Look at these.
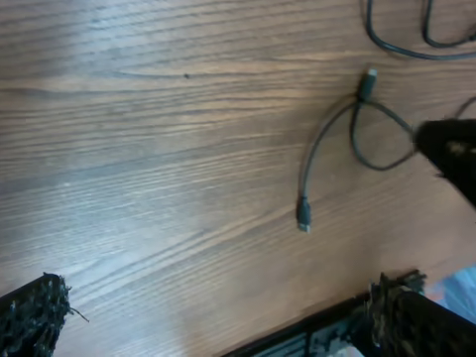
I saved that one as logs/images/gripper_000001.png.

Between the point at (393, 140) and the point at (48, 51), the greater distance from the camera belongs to the point at (393, 140).
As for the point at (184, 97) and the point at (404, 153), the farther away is the point at (404, 153).
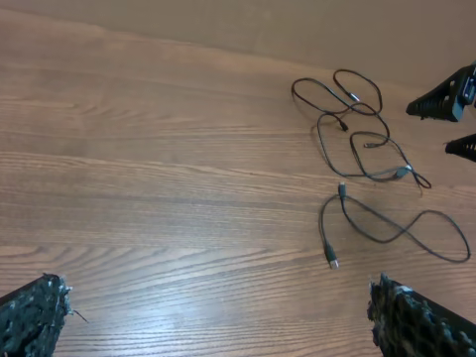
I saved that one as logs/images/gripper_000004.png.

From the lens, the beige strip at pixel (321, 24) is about 32.2 inches away.
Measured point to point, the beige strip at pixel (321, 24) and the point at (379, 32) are 6.6 inches apart.
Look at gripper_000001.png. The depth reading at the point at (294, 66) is 12.2 inches.
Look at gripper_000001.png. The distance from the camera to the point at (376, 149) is 16.1 inches.
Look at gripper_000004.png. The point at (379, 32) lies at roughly 33.9 inches from the camera.
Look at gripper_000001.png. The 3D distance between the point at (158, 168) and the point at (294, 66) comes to 6.4 inches.
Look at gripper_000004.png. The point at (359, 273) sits 23.7 inches from the camera.
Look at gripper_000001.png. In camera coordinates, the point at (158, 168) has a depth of 11.3 inches.
